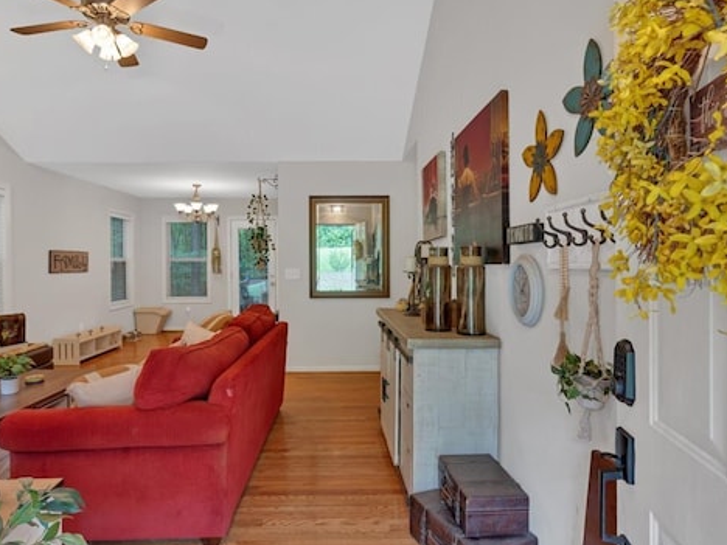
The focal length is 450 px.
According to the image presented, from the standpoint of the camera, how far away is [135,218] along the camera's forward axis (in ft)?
25.2

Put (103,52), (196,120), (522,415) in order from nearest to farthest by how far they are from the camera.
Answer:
(522,415) < (103,52) < (196,120)

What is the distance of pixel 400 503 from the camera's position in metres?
2.50

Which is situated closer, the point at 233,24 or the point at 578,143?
the point at 578,143

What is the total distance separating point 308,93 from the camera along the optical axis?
431 cm

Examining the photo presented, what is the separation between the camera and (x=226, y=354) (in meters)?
2.37

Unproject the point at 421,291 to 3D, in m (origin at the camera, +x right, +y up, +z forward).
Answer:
(0.41, -0.13, 3.22)

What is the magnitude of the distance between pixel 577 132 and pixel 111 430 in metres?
2.25

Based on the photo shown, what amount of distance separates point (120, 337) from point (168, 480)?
17.5 ft

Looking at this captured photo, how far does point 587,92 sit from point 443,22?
2218 millimetres

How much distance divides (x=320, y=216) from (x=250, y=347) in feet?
8.53

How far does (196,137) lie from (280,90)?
116cm

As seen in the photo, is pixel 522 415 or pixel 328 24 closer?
pixel 522 415

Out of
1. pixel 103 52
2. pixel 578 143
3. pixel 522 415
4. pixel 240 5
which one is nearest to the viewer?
pixel 578 143

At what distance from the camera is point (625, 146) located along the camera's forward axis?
750 millimetres

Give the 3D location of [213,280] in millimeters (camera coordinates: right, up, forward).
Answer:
(-2724, -135, 7978)

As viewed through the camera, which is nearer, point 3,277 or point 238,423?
point 238,423

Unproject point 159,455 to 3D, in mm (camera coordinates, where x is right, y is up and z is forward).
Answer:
(-955, -852, 2060)

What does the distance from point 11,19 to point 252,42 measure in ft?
6.36

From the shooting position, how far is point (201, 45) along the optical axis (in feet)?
9.31

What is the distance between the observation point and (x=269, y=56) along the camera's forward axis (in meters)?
3.91

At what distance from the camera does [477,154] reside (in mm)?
2506

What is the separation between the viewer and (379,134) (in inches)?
191
